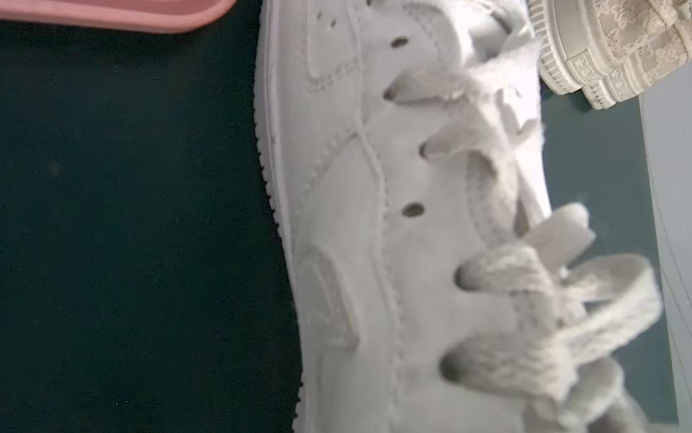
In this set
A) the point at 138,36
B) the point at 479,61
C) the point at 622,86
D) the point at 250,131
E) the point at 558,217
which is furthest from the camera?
the point at 622,86

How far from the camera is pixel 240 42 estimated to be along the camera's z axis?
0.491ft

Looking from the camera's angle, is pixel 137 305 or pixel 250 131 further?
pixel 250 131

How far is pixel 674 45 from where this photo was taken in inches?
12.48

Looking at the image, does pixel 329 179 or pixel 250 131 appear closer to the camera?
pixel 329 179

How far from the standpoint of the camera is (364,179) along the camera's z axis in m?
0.09

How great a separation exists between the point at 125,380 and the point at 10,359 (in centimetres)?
2.6

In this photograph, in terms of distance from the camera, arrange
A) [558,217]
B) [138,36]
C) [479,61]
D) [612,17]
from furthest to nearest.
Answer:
[612,17], [138,36], [479,61], [558,217]

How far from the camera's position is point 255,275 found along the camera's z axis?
0.14 m

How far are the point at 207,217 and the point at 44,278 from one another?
0.04 meters

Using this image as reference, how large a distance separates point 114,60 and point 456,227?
10.2 centimetres

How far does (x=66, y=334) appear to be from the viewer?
106 mm

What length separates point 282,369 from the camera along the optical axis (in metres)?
0.15

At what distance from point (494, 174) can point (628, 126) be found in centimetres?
44.9

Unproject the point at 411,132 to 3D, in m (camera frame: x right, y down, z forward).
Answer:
(0.014, -0.016, 0.094)

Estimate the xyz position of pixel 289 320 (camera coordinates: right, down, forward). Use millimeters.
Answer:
(-20, 34, 150)

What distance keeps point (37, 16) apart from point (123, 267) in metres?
0.06

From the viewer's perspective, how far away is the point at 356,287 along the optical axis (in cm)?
8.2

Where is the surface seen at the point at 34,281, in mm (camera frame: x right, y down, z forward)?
(-74, 15, 104)

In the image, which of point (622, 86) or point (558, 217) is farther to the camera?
point (622, 86)

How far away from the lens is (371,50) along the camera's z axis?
10.8 cm

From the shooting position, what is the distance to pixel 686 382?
48.9 centimetres

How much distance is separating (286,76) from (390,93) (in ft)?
0.10
